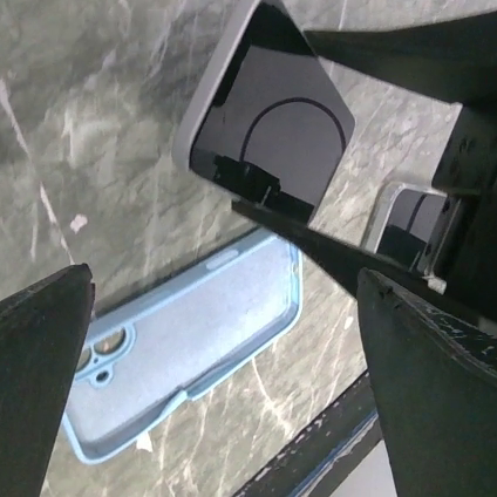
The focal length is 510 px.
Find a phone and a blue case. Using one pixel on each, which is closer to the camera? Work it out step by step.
Phone: pixel (266, 130), depth ≈ 21.3 cm
Blue case: pixel (176, 339), depth ≈ 25.9 cm
Comparison: 21.3 < 25.9
Closer to the camera: phone
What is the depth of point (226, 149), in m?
0.197
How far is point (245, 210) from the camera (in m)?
0.212
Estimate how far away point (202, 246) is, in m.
0.258
